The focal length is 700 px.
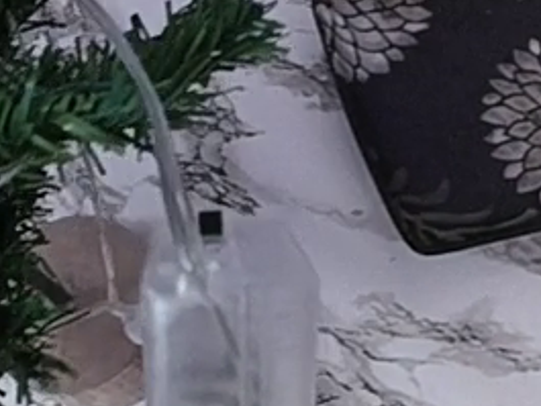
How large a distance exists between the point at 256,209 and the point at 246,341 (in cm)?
33.2

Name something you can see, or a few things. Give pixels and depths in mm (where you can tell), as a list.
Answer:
- clear plastic case (225,382)
- black flowered plate (509,90): 398 mm
- light string (119,41)

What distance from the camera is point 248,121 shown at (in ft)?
1.39

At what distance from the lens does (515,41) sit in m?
0.41

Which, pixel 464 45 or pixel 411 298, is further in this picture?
pixel 464 45

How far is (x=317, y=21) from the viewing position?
16.46 inches

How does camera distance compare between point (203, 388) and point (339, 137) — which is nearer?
point (203, 388)

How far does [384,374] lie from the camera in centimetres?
34.4

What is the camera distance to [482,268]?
1.186 feet

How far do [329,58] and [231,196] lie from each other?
100 mm

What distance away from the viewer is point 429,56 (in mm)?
416

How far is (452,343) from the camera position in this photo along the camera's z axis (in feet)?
1.14

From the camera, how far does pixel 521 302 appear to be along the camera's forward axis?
1.148 ft

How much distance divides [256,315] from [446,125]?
0.35m

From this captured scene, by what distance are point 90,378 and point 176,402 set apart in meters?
0.27

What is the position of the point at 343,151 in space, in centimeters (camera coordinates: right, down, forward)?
(4.2, -2.9, 40.4)

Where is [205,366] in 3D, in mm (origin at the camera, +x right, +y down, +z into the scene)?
(-6, 15, 63)
